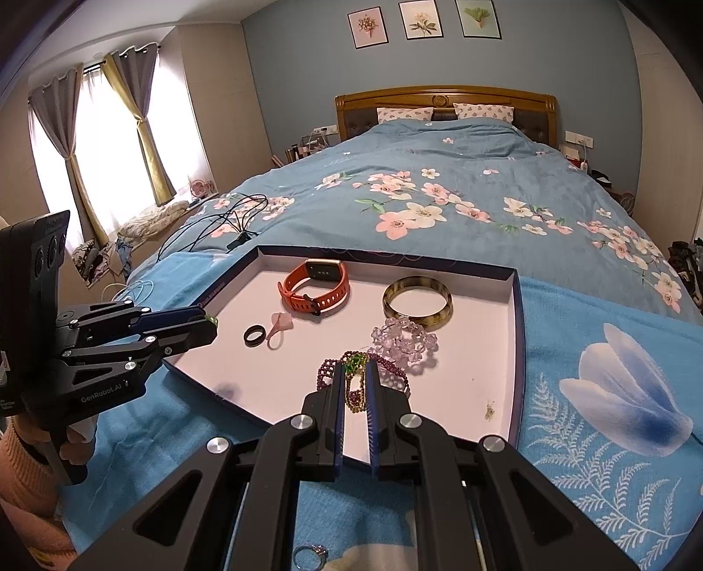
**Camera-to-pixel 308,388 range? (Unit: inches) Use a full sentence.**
Pixel 308,388 is at a depth of 7.5 in.

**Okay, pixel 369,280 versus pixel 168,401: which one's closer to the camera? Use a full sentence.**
Checking pixel 369,280 against pixel 168,401, the one with less depth is pixel 168,401.

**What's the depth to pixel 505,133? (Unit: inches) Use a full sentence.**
From the viewpoint of this photo, pixel 505,133 is 48.3 in away.

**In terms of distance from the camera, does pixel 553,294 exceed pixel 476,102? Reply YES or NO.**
NO

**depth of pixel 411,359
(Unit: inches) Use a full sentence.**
Pixel 411,359 appears at a camera distance of 7.5 in.

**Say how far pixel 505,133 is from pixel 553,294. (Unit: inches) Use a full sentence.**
As the crow flies, pixel 505,133 to pixel 553,294 is 64.7 in.

